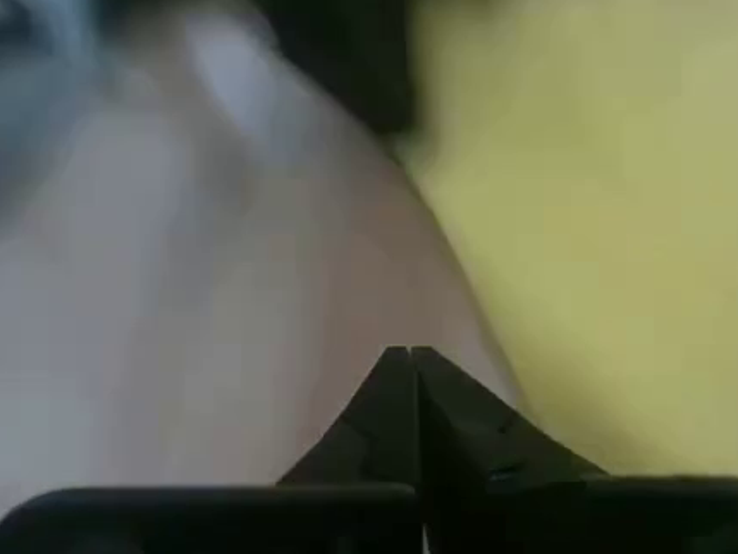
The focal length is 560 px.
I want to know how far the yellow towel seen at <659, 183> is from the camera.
18.2 centimetres
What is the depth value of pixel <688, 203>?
17.3 centimetres
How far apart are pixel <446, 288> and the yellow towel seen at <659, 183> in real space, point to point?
7.8 centimetres
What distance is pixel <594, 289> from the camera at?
16.1 centimetres
